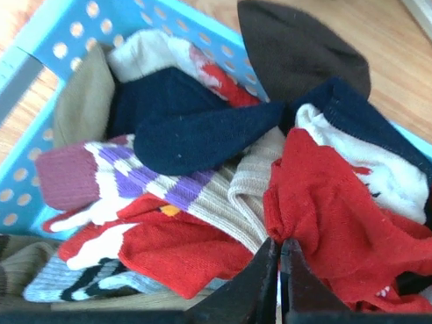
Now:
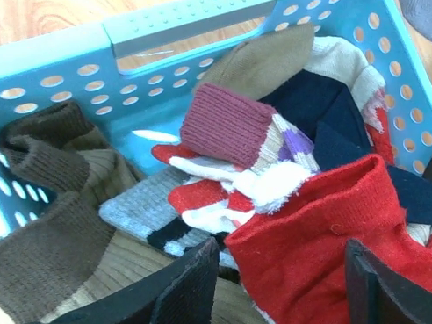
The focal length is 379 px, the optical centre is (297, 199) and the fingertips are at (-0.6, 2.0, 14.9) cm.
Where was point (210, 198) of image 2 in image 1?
[87, 238]
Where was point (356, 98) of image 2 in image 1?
[187, 70]
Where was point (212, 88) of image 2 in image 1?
[44, 155]
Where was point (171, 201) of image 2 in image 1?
[62, 259]
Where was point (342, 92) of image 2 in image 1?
[171, 75]
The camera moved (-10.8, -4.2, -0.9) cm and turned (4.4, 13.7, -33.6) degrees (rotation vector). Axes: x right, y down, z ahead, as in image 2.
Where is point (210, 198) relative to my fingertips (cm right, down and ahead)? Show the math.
In image 1: (87, 238)
Lens distortion: small
Corrected for the turn = (87, 238) rotated by (-4.4, -13.7, 33.6) degrees = (-39, 101)
Shift in x = -39 − 210 = -249 px
Pixels from centre = -39 − 297 = -336 px
Depth = (focal length × move right − pixels from centre × move ahead) ÷ shift = (379 × (-10.8) − (-336) × (-0.9)) ÷ (-249) = (-4093.2 − 302.4) ÷ (-249) = -4395.6 ÷ (-249) = 17.7 cm
Right of the camera = (x − centre x) × depth ÷ focal length = (210 − 297) × 17.7 ÷ 379 = -4.1 cm
Down from the camera = (y − centre y) × depth ÷ focal length = (198 − 199) × 17.7 ÷ 379 = 0.0 cm
Offset = (right, down, depth) − fingertips = (-4.1, 0.0, 17.7) − (-0.6, 2.0, 14.9) = (-3.5, -2.0, 2.8) cm
Between the fingers? no
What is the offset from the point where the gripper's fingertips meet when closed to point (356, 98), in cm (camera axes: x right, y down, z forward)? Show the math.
In image 1: (187, 70)
Lens distortion: small
Corrected for the turn = (187, 70) rotated by (-4.4, -13.7, 33.6) degrees = (180, 25)
Shift in x = 180 − 356 = -176 px
Pixels from centre = 180 − 297 = -117 px
Depth = (focal length × move right − pixels from centre × move ahead) ÷ shift = (379 × (-10.8) − (-117) × (-0.9)) ÷ (-176) = (-4093.2 − 105.3) ÷ (-176) = -4198.5 ÷ (-176) = 23.9 cm
Right of the camera = (x − centre x) × depth ÷ focal length = (356 − 297) × 23.9 ÷ 379 = 3.7 cm
Down from the camera = (y − centre y) × depth ÷ focal length = (98 − 199) × 23.9 ÷ 379 = -6.4 cm
Offset = (right, down, depth) − fingertips = (3.7, -6.4, 23.9) − (-0.6, 2.0, 14.9) = (4.3, -8.4, 9.0) cm
Between the fingers? no
